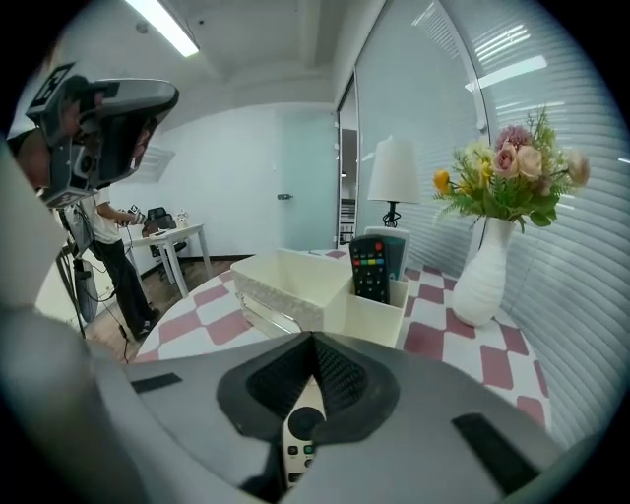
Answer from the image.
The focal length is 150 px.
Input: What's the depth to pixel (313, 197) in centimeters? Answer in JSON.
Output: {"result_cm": 214.8}
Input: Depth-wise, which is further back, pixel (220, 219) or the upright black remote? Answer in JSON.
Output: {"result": "pixel (220, 219)"}
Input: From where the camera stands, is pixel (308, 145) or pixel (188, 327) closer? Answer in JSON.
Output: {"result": "pixel (188, 327)"}
